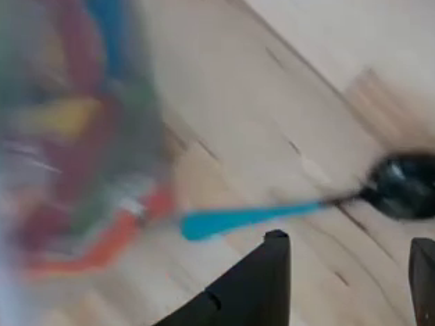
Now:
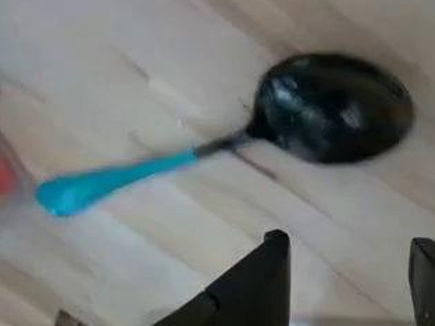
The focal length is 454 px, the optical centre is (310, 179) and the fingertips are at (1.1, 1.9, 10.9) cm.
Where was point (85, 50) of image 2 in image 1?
[262, 131]
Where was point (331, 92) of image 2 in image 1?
[427, 170]
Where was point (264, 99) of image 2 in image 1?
[380, 173]
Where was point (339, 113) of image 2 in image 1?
[433, 182]
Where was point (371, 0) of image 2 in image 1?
out of view
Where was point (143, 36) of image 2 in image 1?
[305, 129]
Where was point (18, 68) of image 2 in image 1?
[209, 134]
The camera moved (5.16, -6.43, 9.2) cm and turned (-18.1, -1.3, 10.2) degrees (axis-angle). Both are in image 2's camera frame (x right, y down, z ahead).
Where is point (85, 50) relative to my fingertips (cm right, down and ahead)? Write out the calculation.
In image 1: (262, 131)
Lens distortion: small
Corrected for the turn = (262, 131) rotated by (18.1, 1.3, -10.2) degrees = (247, -14)
Parallax in x = 247 - 85 = 162 px
Pixels from centre = 247 - 310 = -63 px
Depth = (focal length * move right - pixels from centre * move ahead) / parallax = (454 * 5.16 - (-63) * 9.2) / 162 = (2342.64 - (-579.6)) / 162 = 2922.24 / 162 = 18.0 cm
Right of the camera = (x - centre x) * depth / focal length = (85 - 310) * 18.0 / 454 = -8.9 cm
Down from the camera = (y - centre y) * depth / focal length = (50 - 179) * 18.0 / 454 = -5.1 cm
Offset = (right, down, depth) - fingertips = (-8.9, -5.1, 18.0) - (1.1, 1.9, 10.9) = (-10.0, -7.0, 7.1) cm
Between the fingers? no
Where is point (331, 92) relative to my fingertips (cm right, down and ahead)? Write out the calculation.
In image 1: (427, 170)
Lens distortion: small
Corrected for the turn = (427, 170) rotated by (18.1, 1.3, -10.2) degrees = (429, -3)
Parallax in x = 429 - 331 = 98 px
Pixels from centre = 429 - 310 = 119 px
Depth = (focal length * move right - pixels from centre * move ahead) / parallax = (454 * 5.16 - 119 * 9.2) / 98 = (2342.64 - 1094.8) / 98 = 1247.84 / 98 = 12.7 cm
Right of the camera = (x - centre x) * depth / focal length = (331 - 310) * 12.7 / 454 = 0.6 cm
Down from the camera = (y - centre y) * depth / focal length = (92 - 179) * 12.7 / 454 = -2.4 cm
Offset = (right, down, depth) - fingertips = (0.6, -2.4, 12.7) - (1.1, 1.9, 10.9) = (-0.5, -4.3, 1.8) cm
Between the fingers? no
